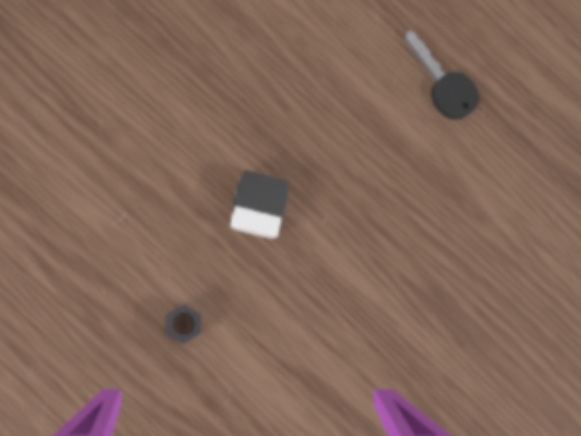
<question>camera to the nut seen at column 194, row 319 distance pls
(in cm)</question>
<answer>25 centimetres</answer>
<question>In the actual world, the nut seen at column 194, row 319 is how far from the plug seen at column 259, row 203? (in cm)</question>
<answer>6 centimetres</answer>
<question>What's the straight distance from the key seen at column 446, row 85 over to the spot at column 252, row 151? (in cm)</question>
<answer>11 centimetres</answer>
